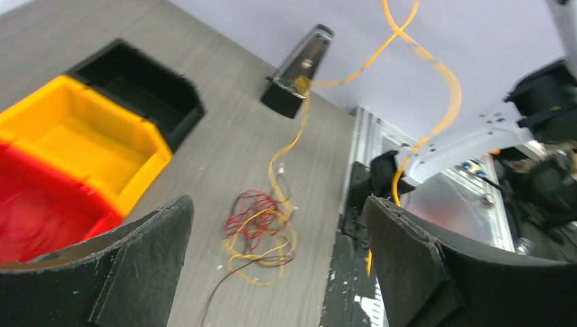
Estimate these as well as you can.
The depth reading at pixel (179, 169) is 0.51 meters.
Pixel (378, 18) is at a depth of 0.66 meters.
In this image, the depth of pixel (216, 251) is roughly 0.47 meters.
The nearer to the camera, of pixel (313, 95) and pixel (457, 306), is pixel (457, 306).
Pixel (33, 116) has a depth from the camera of 0.39 meters.
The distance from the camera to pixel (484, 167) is 1.02 meters.
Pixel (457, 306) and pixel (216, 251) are 0.44 meters apart.
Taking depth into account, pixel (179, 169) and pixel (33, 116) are 0.21 meters apart.
